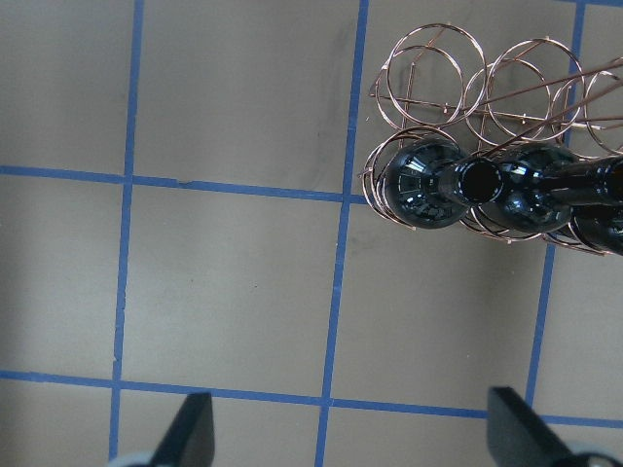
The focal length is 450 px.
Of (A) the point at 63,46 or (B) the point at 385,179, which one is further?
(A) the point at 63,46

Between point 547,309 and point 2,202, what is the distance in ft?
2.077

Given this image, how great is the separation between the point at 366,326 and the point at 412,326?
0.053m

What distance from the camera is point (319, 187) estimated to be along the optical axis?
0.504 meters

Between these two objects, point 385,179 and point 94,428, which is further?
point 94,428

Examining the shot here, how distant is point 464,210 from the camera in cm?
33.5

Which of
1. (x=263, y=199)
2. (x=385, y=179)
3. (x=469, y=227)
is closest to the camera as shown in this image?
(x=385, y=179)

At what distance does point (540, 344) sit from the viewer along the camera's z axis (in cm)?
52.1

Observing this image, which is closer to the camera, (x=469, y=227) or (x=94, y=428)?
(x=469, y=227)

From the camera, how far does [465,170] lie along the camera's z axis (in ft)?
0.826

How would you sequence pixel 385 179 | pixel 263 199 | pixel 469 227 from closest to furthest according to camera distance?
pixel 385 179 < pixel 469 227 < pixel 263 199

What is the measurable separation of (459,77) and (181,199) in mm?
337

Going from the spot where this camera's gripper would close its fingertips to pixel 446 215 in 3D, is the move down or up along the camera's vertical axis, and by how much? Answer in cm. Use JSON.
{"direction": "up", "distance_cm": 7.1}

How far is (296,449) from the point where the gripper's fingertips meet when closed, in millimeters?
426

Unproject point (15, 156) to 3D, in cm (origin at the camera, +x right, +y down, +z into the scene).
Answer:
(-33.8, -8.3, 50.0)

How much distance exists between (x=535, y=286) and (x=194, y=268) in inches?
15.41

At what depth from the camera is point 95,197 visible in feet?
1.655

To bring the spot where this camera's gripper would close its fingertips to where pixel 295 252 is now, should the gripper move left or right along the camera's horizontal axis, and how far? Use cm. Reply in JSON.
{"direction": "left", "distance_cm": 3.6}

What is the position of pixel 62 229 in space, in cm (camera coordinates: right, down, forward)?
(-28.8, -0.2, 50.8)

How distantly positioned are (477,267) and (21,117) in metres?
0.537

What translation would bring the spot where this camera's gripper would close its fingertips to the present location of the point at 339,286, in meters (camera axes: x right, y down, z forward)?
(0.014, 0.004, 0.355)

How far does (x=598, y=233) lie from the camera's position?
0.991ft

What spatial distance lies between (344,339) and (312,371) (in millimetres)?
53

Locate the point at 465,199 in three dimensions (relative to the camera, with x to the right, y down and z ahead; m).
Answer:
(0.084, -0.017, 0.256)

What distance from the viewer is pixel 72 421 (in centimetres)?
53.0

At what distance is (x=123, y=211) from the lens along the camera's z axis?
1.660ft

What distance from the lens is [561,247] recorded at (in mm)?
510
